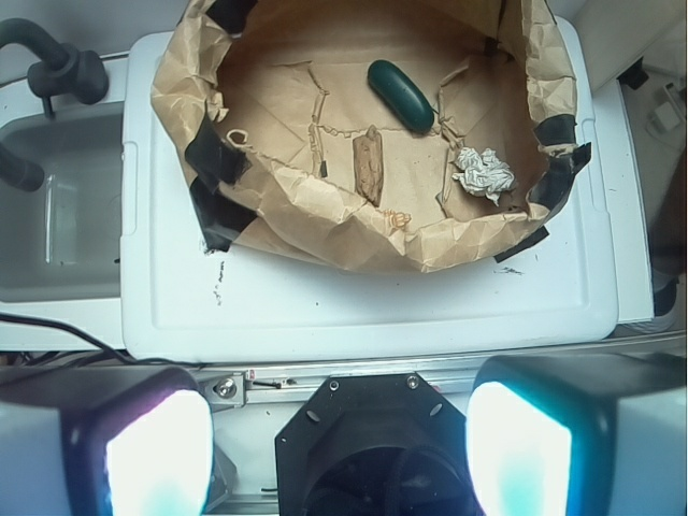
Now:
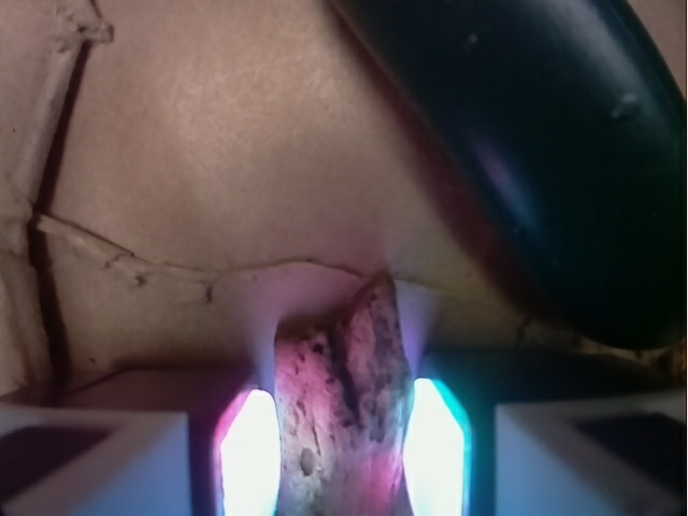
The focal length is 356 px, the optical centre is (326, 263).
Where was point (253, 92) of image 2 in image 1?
[355, 99]
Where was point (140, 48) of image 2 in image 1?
[334, 94]
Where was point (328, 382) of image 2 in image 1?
[376, 144]
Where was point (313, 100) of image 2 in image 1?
[365, 99]
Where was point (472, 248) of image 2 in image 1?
[398, 120]
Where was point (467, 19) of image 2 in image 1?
[386, 82]
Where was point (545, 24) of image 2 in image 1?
[395, 80]
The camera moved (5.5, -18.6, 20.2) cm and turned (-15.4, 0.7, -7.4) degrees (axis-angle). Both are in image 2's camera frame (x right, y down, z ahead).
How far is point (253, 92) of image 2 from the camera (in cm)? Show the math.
In image 1: (355, 99)
Lens distortion: small
Corrected for the turn = (355, 99) rotated by (15.4, -0.7, 7.4) degrees = (387, -30)
Disparity in x = 387 - 253 = 134 px
Pixels from centre = 387 - 326 = 61 px
Depth = (focal length * move right - pixels from centre * move ahead) / disparity = (356 * 5.5 - 61 * 20.2) / 134 = (1958 - 1232.2) / 134 = 725.8 / 134 = 5.4 cm
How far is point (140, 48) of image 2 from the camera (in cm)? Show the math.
In image 1: (334, 94)
Lens distortion: too large to triangulate
Depth ~ 5.0 cm
